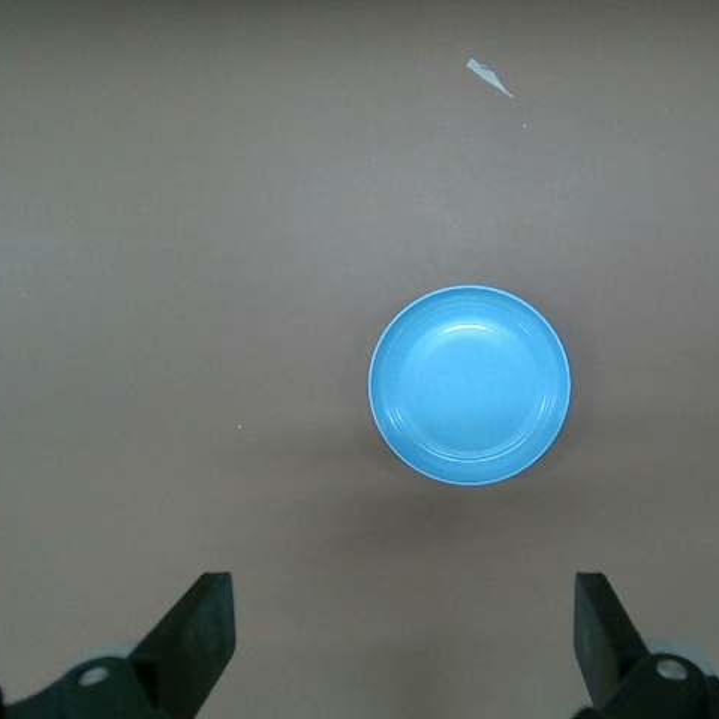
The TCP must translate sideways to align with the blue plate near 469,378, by 3.7 cm right.
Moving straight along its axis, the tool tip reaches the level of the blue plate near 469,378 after 42.0 cm.
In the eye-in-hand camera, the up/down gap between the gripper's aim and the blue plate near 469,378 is 1.3 cm up.
